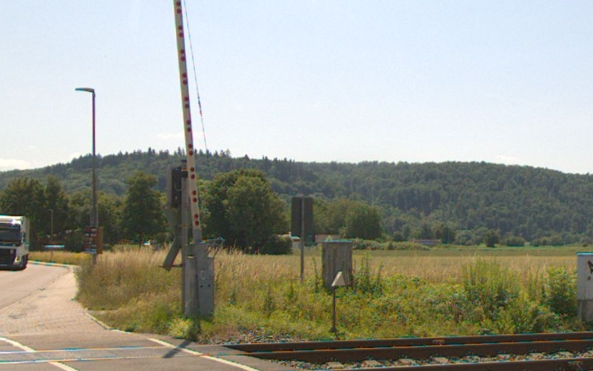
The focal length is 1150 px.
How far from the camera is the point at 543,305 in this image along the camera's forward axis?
999 inches

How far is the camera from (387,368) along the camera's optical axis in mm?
14889

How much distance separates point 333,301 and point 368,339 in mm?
1913

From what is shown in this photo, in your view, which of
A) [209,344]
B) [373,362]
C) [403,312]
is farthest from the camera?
[403,312]

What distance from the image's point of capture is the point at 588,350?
62.2 feet

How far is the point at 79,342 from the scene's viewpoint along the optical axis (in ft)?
62.2

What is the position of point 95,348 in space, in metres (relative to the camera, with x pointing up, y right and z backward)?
(-2.33, -2.98, -17.63)

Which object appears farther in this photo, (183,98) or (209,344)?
(183,98)

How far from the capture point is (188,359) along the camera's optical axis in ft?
52.6

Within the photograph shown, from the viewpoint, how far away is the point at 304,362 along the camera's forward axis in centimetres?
1620

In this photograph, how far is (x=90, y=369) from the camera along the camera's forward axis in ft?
48.7

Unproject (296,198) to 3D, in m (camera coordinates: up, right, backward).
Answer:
(-0.27, 0.01, -24.62)

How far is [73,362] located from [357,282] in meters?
9.18

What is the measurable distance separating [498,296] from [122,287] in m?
11.1

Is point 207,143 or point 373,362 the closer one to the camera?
point 373,362

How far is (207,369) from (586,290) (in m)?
12.4

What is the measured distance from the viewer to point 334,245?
24.0 metres

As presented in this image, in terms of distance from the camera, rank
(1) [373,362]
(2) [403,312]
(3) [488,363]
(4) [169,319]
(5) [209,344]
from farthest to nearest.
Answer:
(2) [403,312]
(4) [169,319]
(5) [209,344]
(1) [373,362]
(3) [488,363]

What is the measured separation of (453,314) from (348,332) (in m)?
3.03

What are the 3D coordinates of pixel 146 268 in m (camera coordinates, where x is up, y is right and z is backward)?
(-2.17, -4.06, -32.15)

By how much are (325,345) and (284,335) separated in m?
1.57

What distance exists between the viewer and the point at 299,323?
2125cm

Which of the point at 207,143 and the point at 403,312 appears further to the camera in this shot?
the point at 403,312
